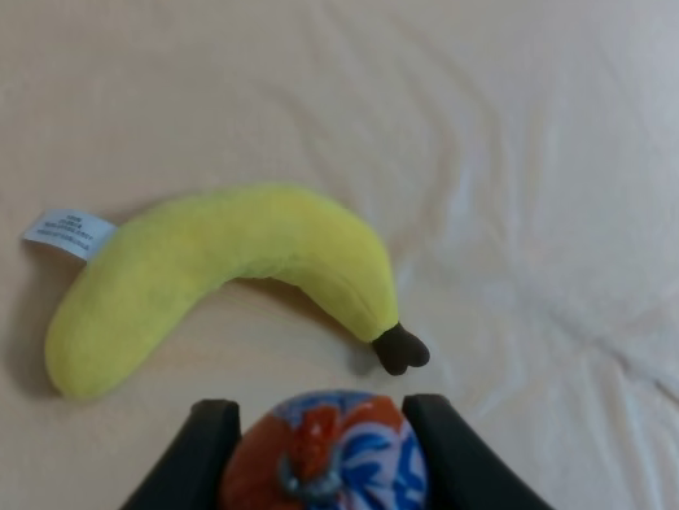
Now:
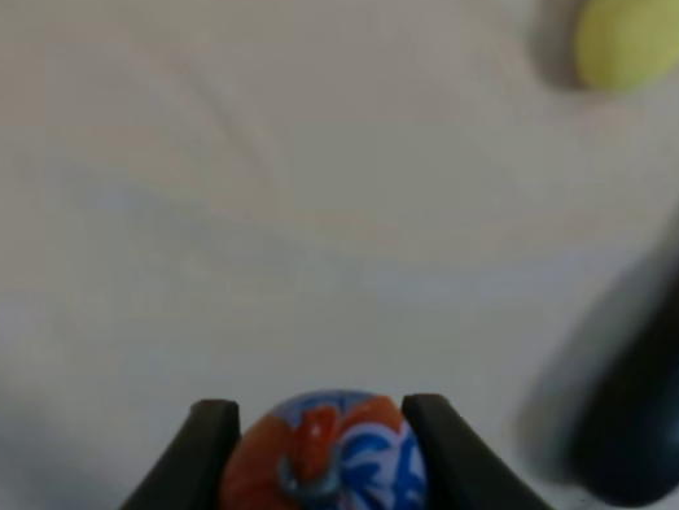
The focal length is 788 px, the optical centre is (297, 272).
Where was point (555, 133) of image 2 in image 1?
[37, 441]
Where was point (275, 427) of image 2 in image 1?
on the gripper
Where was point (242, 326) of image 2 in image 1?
out of view
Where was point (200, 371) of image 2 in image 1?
out of view
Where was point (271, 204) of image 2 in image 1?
out of view
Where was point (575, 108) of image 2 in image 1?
[59, 413]
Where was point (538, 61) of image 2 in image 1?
[14, 372]
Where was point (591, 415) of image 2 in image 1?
out of view
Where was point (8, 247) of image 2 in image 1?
out of view
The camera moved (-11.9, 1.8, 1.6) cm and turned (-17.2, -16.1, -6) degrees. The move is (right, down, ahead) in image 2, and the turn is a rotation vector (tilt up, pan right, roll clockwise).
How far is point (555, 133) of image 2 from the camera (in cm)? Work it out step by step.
Match in image 1: (37, 441)
Lens distortion: small
With the camera's turn undone = (37, 441) rotated by (17.2, 16.1, 6) degrees = (267, 183)
Parallax in x = 267 - 555 = -288 px
Pixels from centre = 267 - 297 = -30 px
Depth = (focal length * move right - pixels from centre * move ahead) / parallax = (788 * (-11.9) - (-30) * 1.6) / (-288) = (-9377.2 - (-48)) / (-288) = -9329.2 / (-288) = 32.4 cm
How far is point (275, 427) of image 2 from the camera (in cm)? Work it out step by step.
Match in image 1: it moves with the camera, so can't triangulate
Depth ~ 9.6 cm
